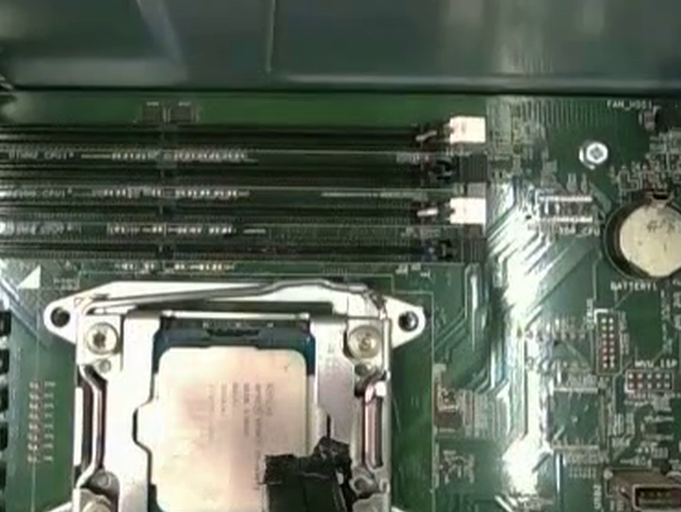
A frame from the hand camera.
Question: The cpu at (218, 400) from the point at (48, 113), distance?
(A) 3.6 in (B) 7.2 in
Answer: (A) 3.6 in

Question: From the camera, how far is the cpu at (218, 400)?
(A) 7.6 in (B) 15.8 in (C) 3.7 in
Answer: (A) 7.6 in

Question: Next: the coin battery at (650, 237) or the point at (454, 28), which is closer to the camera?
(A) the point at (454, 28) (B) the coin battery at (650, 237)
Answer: (A) the point at (454, 28)

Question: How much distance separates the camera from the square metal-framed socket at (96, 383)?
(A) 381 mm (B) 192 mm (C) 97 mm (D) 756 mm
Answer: (B) 192 mm

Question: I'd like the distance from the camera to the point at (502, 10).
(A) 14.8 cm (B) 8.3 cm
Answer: (A) 14.8 cm

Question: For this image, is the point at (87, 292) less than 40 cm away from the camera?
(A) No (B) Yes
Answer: (B) Yes

